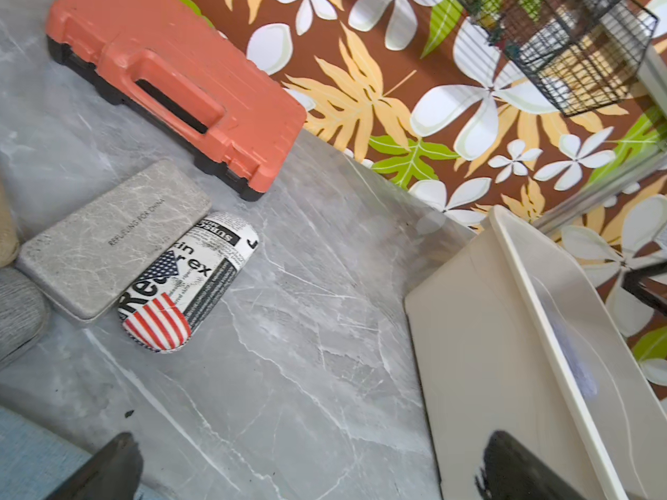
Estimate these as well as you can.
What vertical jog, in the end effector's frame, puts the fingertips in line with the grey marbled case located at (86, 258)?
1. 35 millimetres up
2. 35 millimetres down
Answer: 2.
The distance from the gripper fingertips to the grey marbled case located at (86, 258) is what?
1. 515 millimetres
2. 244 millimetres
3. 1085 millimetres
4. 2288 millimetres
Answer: 2.
